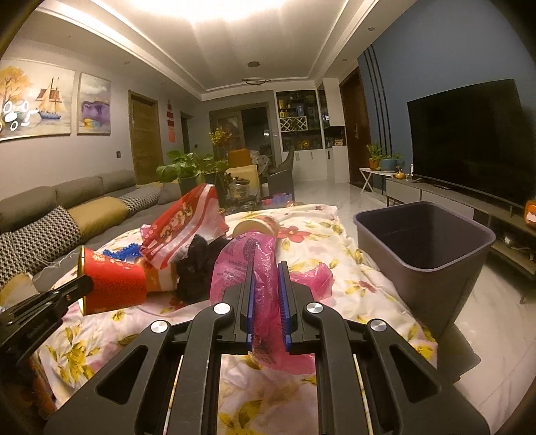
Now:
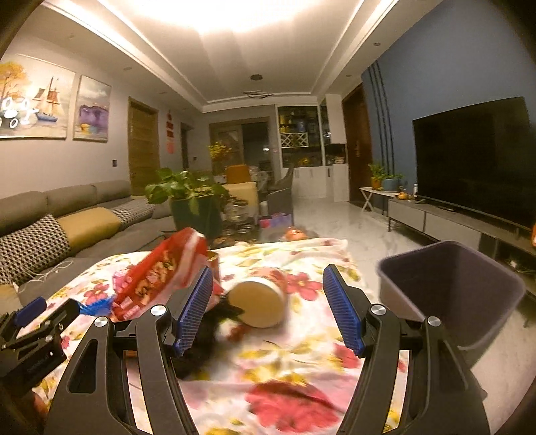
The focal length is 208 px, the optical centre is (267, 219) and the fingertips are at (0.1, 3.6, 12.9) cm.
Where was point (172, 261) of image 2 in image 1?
[190, 208]
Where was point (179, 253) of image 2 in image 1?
[195, 202]
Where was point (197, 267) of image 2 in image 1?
[209, 208]
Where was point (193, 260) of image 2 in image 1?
[206, 204]
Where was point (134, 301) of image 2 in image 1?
[159, 241]
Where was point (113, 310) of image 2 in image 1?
[141, 251]
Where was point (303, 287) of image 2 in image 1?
[292, 234]
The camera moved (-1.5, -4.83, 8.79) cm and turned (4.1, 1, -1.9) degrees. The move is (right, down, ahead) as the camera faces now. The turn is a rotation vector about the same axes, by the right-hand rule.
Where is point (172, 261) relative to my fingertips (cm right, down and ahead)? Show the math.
In image 1: (190, 208)
Lens distortion: too large to triangulate
Depth by eye ≈ 22.8 cm
Right of the camera ≈ -11.4 cm
Down from the camera ≈ 5.0 cm
From the fingertips = (right, down, depth) - fingertips = (-11.4, 5.0, 22.8) - (0.1, 3.6, 12.9) = (-11.5, 1.4, 9.9) cm
Between the fingers? no
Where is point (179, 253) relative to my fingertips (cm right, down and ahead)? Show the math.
In image 1: (195, 202)
Lens distortion: too large to triangulate
Depth by eye ≈ 22.5 cm
Right of the camera ≈ -10.2 cm
Down from the camera ≈ 3.9 cm
From the fingertips = (right, down, depth) - fingertips = (-10.2, 3.9, 22.5) - (0.1, 3.6, 12.9) = (-10.3, 0.3, 9.6) cm
Between the fingers? no
